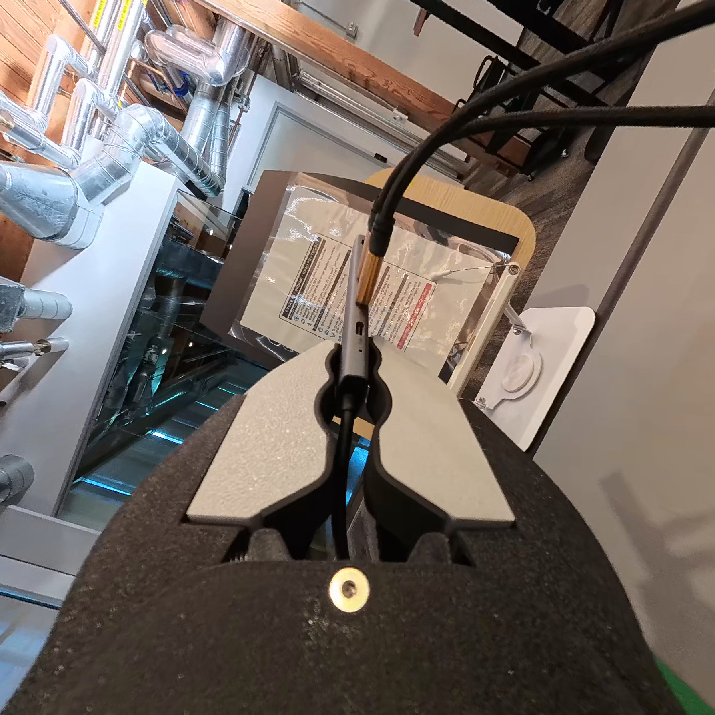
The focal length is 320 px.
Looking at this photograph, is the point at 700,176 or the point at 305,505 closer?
the point at 305,505

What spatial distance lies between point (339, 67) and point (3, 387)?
3.556m

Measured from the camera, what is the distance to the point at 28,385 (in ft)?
8.120

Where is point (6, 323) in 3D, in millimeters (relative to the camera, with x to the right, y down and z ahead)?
(-2134, -202, 1943)

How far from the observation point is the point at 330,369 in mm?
108

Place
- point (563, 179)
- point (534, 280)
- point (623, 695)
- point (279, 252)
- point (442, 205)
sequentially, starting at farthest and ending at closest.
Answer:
1. point (563, 179)
2. point (534, 280)
3. point (279, 252)
4. point (442, 205)
5. point (623, 695)

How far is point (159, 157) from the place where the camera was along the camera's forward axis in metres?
2.782

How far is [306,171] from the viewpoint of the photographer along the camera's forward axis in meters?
3.812

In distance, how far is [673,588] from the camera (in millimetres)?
241

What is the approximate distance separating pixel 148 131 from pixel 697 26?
3.053 meters

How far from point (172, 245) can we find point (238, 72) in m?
1.774

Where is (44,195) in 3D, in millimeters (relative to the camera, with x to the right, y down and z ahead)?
(-1871, -967, 1931)

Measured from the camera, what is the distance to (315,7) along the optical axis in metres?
4.088

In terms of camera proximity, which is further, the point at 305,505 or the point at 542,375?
the point at 542,375

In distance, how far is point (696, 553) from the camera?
0.238 meters

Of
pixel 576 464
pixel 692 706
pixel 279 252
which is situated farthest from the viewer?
pixel 279 252

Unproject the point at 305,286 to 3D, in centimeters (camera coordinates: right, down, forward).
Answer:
(-7.2, -9.7, 44.4)

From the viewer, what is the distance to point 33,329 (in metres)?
2.438

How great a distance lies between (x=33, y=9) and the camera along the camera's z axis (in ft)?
6.826

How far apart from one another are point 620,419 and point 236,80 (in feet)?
13.676

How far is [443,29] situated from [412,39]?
0.430 meters

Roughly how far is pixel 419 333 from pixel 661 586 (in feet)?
1.014

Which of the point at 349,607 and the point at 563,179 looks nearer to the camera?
the point at 349,607
